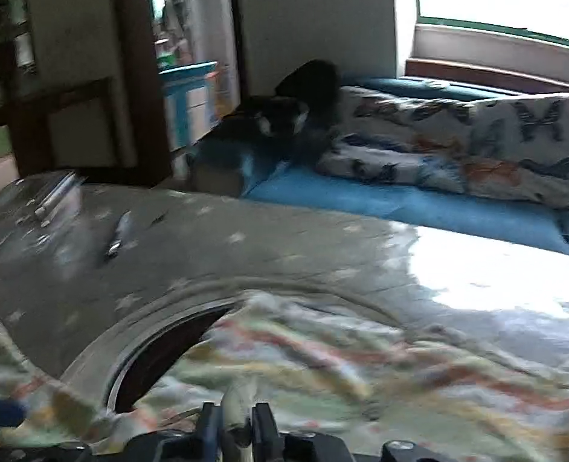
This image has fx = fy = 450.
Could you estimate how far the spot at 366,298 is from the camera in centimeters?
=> 43.6
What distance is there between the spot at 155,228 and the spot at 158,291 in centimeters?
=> 17.2
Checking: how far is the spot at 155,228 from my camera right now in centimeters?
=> 61.1
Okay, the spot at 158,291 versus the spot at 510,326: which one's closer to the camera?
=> spot at 510,326
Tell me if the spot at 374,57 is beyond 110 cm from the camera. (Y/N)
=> Y
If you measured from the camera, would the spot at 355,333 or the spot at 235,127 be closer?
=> spot at 355,333
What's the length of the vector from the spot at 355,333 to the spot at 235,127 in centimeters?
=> 134.1
